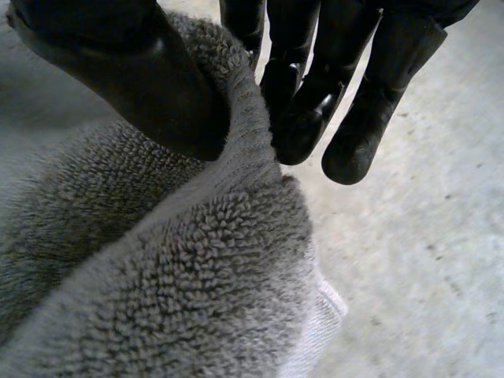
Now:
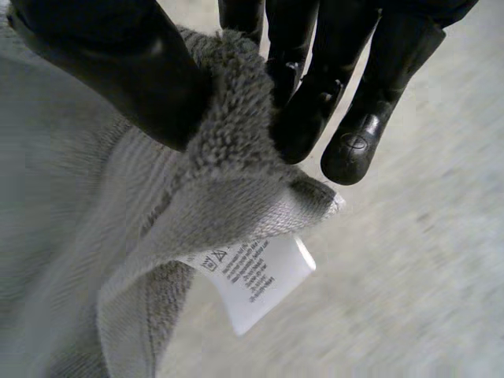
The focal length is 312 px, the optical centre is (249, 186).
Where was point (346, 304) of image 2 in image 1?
[368, 351]
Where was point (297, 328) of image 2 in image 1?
out of view
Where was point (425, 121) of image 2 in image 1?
[418, 147]
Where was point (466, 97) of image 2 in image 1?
[453, 117]
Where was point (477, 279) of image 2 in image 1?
[499, 304]
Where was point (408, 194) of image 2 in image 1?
[413, 224]
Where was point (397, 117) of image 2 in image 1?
[389, 147]
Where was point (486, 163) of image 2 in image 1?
[485, 180]
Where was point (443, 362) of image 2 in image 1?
out of view
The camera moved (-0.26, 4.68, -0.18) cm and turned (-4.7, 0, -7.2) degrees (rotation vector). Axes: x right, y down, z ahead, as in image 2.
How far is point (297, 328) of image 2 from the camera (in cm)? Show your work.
Same point in image 1: out of view, so can't triangulate
Estimated depth: about 48.5 cm
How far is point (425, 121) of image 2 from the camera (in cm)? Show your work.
Same point in image 1: (418, 147)
Lens distortion: small
Without the rotation = (418, 147) rotated by (4.7, 0, 7.2) degrees = (425, 143)
Disparity in y = 143 - 121 = 22 px
Pixels from centre = 143 - 186 = -43 px
Depth = (focal length * move down - pixels from centre * move ahead) / disparity = (312 * 4.68 - (-43) * (-0.18)) / 22 = (1460.16 - 7.74) / 22 = 1452.42 / 22 = 66.0 cm
